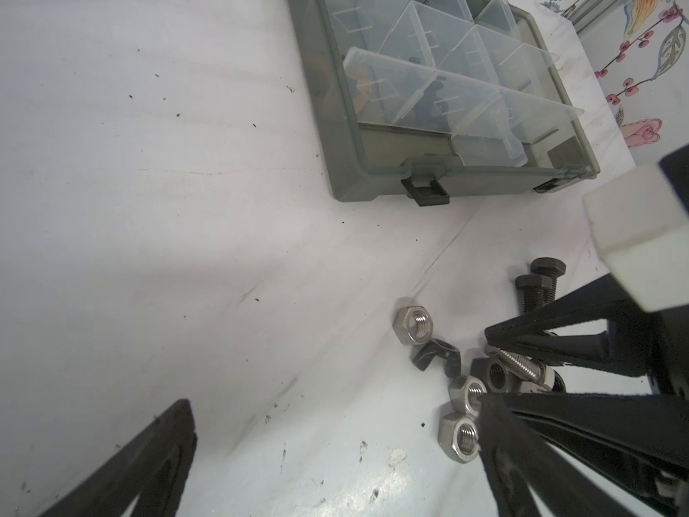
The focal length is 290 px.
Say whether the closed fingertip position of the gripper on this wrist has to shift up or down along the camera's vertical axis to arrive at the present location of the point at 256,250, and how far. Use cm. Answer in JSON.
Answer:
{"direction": "up", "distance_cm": 5.3}

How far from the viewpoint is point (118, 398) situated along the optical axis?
127 mm

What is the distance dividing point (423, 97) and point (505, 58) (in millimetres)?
149

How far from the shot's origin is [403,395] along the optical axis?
191mm

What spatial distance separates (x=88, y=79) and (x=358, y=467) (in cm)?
25.1

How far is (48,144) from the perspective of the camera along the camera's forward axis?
0.14m

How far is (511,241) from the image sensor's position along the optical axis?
287 millimetres

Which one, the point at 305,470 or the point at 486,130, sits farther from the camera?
the point at 486,130

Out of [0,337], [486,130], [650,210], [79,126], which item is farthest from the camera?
[486,130]

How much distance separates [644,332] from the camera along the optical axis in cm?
14.5

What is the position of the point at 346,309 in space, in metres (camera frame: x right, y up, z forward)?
(0.001, -0.030, 0.189)

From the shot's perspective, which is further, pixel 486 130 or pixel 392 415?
pixel 486 130

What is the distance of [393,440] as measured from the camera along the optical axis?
0.18 m

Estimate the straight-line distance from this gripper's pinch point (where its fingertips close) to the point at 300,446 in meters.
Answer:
0.08

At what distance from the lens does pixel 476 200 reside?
0.28 m

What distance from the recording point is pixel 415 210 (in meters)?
0.24

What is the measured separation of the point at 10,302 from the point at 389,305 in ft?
0.63

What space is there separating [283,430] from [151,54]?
221 millimetres

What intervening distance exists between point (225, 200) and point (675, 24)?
79.9 cm

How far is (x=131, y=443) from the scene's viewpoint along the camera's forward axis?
0.07 metres

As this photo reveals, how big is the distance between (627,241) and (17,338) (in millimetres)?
219

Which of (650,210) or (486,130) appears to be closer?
(650,210)

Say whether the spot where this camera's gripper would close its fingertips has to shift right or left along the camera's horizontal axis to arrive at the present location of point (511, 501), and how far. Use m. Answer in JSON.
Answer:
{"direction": "right", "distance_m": 0.049}

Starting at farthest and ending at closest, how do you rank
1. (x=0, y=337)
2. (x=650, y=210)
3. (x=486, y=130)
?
(x=486, y=130) > (x=0, y=337) > (x=650, y=210)

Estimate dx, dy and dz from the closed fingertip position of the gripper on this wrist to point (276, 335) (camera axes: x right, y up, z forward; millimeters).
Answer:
(-36, 8, 69)

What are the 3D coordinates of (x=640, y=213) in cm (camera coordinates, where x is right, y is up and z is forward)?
(8.2, 1.2, 8.2)

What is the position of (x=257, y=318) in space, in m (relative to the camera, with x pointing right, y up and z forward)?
(-0.049, -0.031, 0.162)
